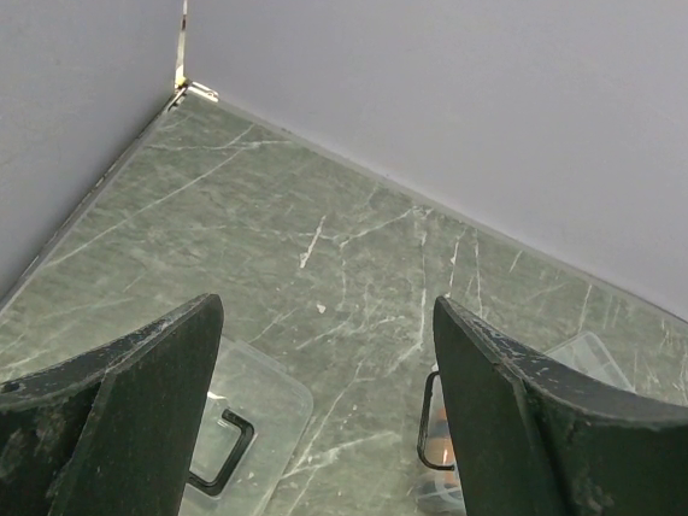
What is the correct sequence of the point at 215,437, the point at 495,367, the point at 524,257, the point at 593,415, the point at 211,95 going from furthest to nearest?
1. the point at 524,257
2. the point at 211,95
3. the point at 215,437
4. the point at 495,367
5. the point at 593,415

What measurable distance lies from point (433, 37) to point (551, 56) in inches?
5.96

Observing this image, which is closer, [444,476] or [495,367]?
[495,367]

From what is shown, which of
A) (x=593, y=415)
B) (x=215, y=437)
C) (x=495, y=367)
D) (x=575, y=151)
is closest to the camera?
(x=593, y=415)

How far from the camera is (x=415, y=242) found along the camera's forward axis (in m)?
0.756

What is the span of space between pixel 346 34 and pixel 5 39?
1.330ft

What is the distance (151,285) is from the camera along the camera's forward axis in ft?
1.880

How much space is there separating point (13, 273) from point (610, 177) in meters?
0.804

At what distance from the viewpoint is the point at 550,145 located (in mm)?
687

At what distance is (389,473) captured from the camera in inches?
21.77

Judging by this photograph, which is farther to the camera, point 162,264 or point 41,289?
point 162,264

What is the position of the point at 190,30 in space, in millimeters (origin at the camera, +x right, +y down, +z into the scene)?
(-231, -342, 701)

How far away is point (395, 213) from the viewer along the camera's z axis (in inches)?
30.46

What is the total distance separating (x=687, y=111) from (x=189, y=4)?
27.22 inches

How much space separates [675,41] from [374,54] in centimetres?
36.4

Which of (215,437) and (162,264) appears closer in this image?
(215,437)

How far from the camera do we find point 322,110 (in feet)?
2.452

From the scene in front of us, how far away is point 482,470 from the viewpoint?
0.106 m

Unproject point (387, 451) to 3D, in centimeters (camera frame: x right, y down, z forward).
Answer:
(5.2, 23.1, 56.5)

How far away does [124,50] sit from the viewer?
22.05 inches

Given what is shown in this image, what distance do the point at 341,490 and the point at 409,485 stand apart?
84mm

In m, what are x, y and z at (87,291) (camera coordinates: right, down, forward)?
(-0.296, 0.038, 0.543)

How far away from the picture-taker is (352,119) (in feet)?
2.450
